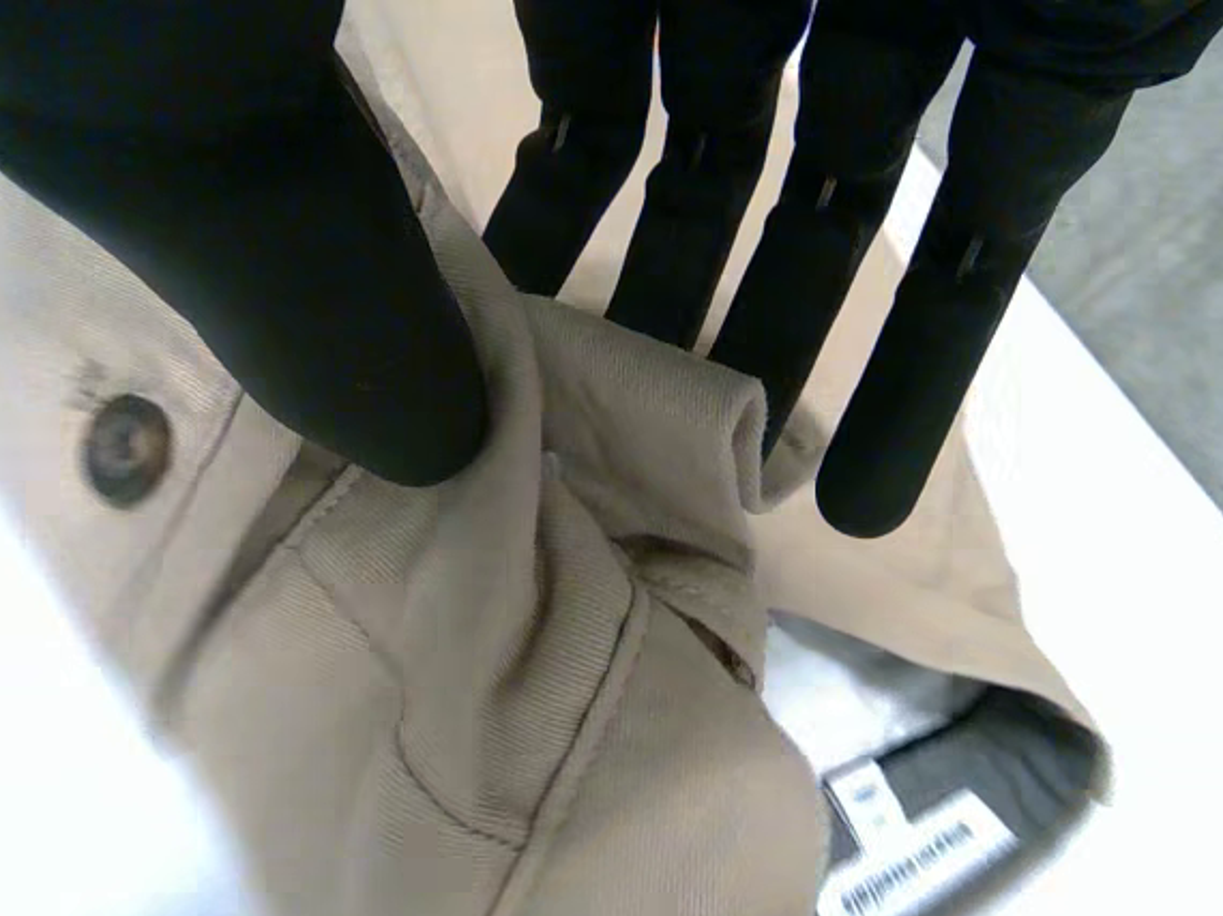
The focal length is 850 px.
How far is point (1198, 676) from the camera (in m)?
0.368
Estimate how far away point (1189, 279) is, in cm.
51.8
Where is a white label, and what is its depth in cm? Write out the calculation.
Location: (878, 891)
Edges: (882, 835), (932, 905)
Size in the image = √((932 − 882)² + (905 − 835)²) = 86 px
Physical size ≈ 2.2 cm
Distance = focal length × physical size ÷ size in the image = 850 × 2.2 ÷ 86 = 21.7 cm
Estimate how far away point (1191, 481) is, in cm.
51.4
